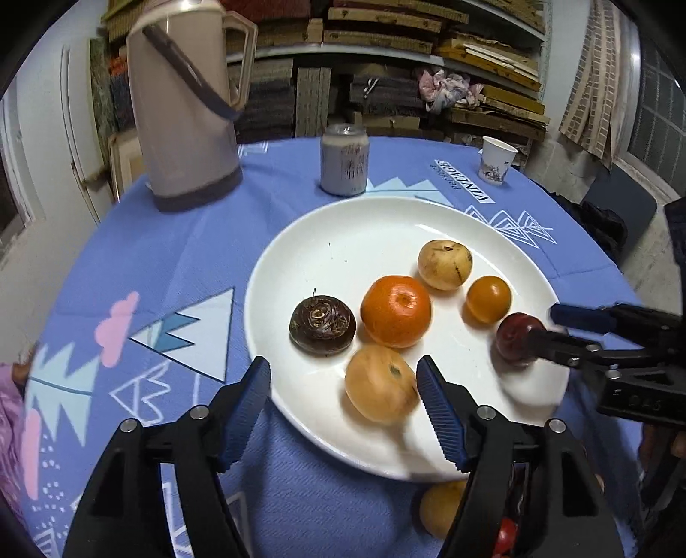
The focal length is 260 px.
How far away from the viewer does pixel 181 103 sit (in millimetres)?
216

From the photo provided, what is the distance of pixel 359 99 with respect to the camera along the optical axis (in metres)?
1.032

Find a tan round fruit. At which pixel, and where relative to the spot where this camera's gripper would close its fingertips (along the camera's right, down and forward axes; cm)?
(381, 384), offset (1.8, 0.9, -1.0)

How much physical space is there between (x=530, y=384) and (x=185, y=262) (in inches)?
13.27

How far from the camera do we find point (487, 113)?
1.001 m

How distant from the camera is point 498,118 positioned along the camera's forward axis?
101.3cm

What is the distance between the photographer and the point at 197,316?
0.657ft

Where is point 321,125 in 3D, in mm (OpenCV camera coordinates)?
(-115, -842, 1143)

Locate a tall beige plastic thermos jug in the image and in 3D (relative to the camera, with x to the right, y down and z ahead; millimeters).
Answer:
(184,107), at (-198, -229, 223)

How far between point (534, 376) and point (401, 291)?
0.417ft

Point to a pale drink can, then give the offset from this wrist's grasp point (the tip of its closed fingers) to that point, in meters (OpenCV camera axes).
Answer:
[345,159], offset (0.002, -0.199, 0.169)

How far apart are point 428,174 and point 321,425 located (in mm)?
432

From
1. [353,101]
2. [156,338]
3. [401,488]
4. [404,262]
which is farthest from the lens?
[353,101]

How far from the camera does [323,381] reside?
0.161 meters

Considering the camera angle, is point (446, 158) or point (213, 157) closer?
point (213, 157)

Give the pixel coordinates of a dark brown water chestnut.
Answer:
[322, 324]

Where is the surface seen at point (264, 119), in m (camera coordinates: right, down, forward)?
(-0.389, -0.845, 1.051)

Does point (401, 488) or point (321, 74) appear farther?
point (321, 74)

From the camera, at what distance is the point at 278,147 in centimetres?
47.2

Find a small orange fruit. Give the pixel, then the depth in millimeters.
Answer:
(488, 298), 175 millimeters

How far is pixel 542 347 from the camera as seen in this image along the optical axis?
125 millimetres

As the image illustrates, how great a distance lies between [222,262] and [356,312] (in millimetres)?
147

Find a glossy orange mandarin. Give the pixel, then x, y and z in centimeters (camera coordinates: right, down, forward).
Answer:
(395, 310), at (3.1, 1.1, 15.6)
